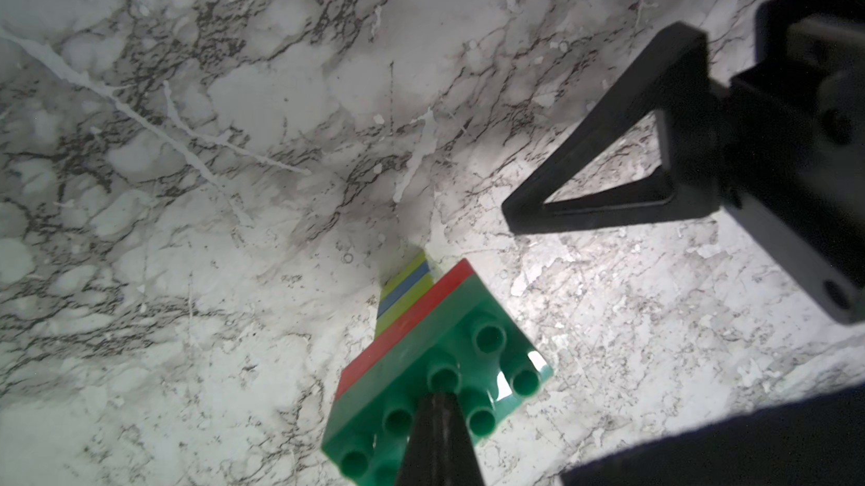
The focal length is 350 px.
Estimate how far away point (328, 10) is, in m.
0.161
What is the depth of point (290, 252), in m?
0.179
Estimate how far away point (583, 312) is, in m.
0.198
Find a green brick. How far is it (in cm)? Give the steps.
Position in the image: (437, 358)
Endpoints: (347, 477), (514, 323)
Span in the image = √((514 − 347)² + (477 − 323)²) = 227 px
Actual span ≈ 5.7 cm
Distance = focal length × actual span / span in the image = 350 × 5.7 / 227 = 8.8 cm
